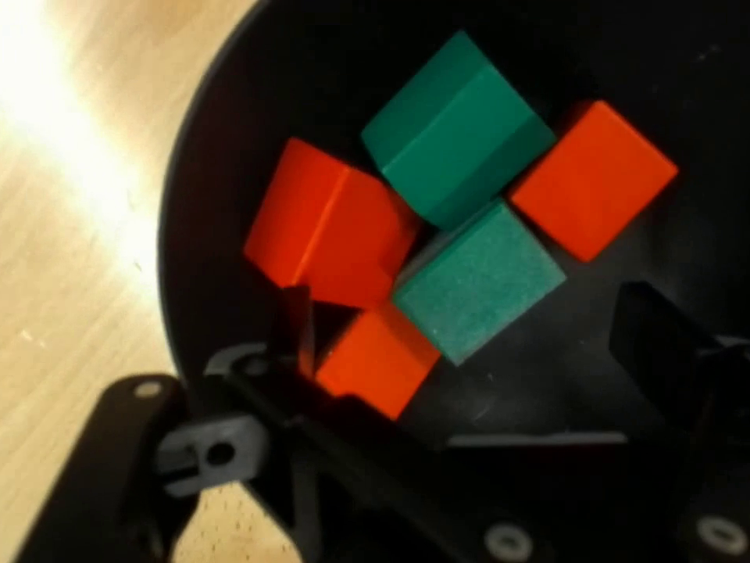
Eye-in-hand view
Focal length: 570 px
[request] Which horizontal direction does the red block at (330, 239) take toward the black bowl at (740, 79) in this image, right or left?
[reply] Right.
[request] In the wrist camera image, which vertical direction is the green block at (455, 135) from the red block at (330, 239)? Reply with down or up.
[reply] Up.
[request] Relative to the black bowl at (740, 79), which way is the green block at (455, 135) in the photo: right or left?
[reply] Left.
